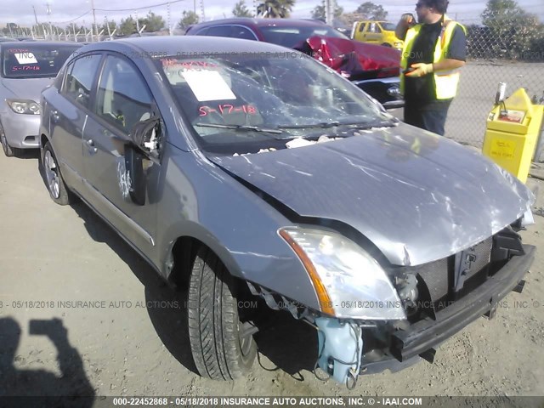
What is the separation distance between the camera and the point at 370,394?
7.48ft

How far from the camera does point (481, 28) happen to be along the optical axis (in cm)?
1330

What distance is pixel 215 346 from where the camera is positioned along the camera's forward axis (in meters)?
2.14

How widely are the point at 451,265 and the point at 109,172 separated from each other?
217cm

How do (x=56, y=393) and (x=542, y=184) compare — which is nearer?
(x=56, y=393)

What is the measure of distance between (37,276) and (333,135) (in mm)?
2380

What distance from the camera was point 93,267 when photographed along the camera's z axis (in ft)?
11.2

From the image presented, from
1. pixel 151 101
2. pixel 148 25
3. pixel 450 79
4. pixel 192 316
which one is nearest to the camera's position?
pixel 192 316

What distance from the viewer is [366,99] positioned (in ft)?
11.1

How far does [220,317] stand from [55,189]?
324 cm

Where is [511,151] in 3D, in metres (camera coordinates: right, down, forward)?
(2.33, -0.51, 4.38)

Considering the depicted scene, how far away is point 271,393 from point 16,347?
1520 mm

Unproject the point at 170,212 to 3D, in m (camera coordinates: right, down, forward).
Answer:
(-0.52, 0.04, 2.31)

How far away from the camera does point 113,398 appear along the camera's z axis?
2264 mm

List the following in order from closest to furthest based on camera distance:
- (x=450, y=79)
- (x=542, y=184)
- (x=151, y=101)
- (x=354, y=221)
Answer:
(x=354, y=221), (x=151, y=101), (x=450, y=79), (x=542, y=184)

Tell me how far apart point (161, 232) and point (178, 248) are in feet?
0.42

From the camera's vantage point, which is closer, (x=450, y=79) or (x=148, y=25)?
(x=450, y=79)

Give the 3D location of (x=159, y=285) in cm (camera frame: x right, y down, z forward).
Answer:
(-80, 58, 319)

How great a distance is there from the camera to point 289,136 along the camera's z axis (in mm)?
2564

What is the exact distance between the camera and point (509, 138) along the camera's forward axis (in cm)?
438

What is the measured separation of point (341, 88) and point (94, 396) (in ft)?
8.40

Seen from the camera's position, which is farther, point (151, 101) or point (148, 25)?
point (148, 25)

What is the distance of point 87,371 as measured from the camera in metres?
2.42
